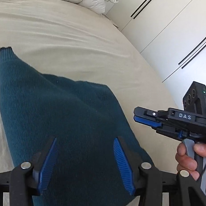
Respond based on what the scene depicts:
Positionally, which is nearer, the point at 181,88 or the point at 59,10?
the point at 59,10

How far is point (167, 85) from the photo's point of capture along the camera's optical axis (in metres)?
1.610

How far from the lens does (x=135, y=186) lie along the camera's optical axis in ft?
0.226

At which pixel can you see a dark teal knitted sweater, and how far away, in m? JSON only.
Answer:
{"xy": [62, 118], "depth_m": 0.196}

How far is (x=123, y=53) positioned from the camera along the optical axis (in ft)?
2.359

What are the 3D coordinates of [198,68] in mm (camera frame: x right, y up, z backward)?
(1174, 403, -1323)

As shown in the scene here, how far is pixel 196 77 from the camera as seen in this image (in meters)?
1.347

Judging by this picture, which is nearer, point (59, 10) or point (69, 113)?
point (69, 113)

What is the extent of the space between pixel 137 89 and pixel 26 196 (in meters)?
0.535

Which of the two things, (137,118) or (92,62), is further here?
(92,62)

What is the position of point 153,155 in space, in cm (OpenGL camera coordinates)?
(15.1, -15.0, -36.0)

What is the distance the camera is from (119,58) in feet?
2.051

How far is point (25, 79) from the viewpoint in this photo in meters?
0.184

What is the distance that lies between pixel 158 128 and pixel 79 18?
2.408 ft

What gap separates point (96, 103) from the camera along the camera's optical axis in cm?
28.2

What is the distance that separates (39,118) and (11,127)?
41 mm

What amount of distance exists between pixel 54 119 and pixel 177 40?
181.0 cm

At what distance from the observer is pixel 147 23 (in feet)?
5.423
